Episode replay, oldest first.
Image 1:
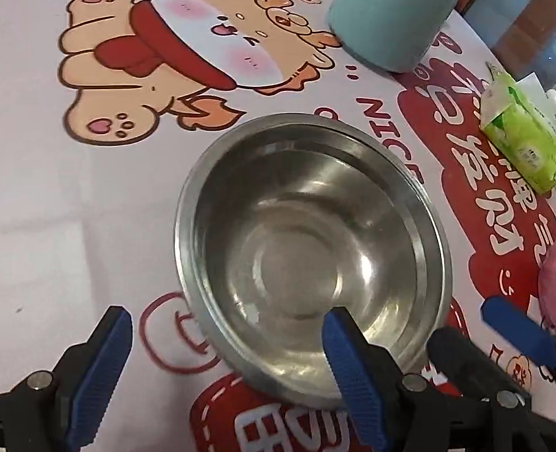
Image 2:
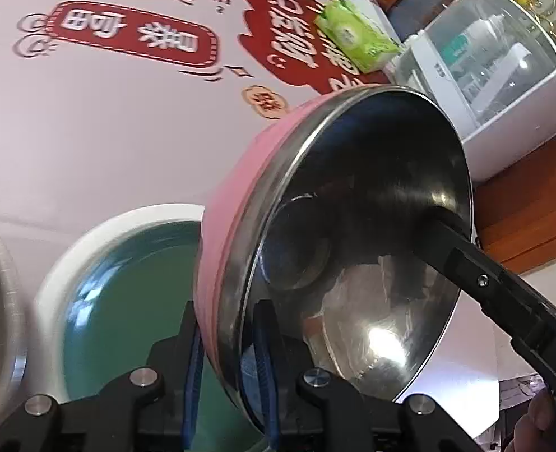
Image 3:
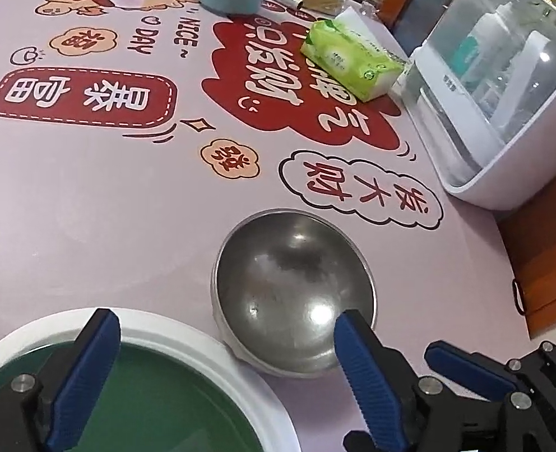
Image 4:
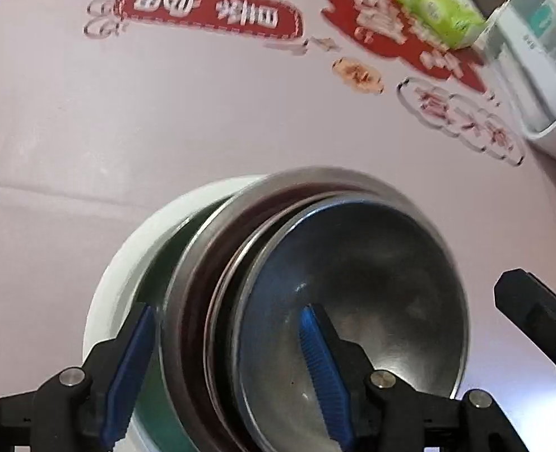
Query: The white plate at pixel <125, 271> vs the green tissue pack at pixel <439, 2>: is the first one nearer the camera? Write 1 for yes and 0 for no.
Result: 1
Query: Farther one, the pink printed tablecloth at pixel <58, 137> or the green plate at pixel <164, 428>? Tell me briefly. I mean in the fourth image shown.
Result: That's the pink printed tablecloth.
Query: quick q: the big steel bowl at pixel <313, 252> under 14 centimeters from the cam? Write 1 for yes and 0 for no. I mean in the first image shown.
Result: 0
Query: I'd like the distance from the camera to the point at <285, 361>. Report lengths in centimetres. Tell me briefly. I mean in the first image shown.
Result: The camera is 17.3 centimeters from the point at <285, 361>.
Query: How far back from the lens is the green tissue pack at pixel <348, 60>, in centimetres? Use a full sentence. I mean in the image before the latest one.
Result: The green tissue pack at pixel <348, 60> sits about 44.1 centimeters away.
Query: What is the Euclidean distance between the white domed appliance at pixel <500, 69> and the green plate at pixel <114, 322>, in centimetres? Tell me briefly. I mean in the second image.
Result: Best guess: 55.3 centimeters.
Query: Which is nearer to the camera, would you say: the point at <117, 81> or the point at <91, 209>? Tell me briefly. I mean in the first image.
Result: The point at <91, 209> is the nearer one.
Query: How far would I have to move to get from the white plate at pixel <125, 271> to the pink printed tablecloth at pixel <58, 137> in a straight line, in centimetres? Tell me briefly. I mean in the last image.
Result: About 13.0 centimeters, straight-line.
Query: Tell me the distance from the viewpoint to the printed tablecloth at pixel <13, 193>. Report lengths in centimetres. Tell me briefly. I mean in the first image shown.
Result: Depth: 15.8 centimeters.
